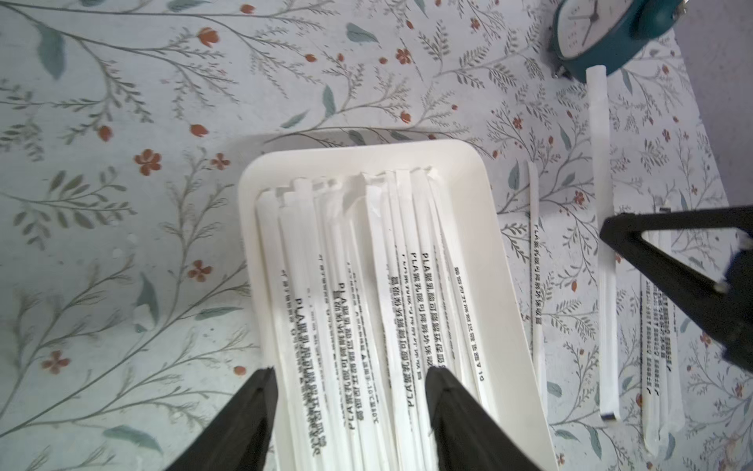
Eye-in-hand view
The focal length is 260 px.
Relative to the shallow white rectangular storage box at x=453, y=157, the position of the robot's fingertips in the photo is lower.
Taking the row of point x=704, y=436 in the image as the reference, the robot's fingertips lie above it.
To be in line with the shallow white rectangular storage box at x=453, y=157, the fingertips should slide 3.0 inches to the right.
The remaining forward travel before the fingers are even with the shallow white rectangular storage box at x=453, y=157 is 6.2 inches.
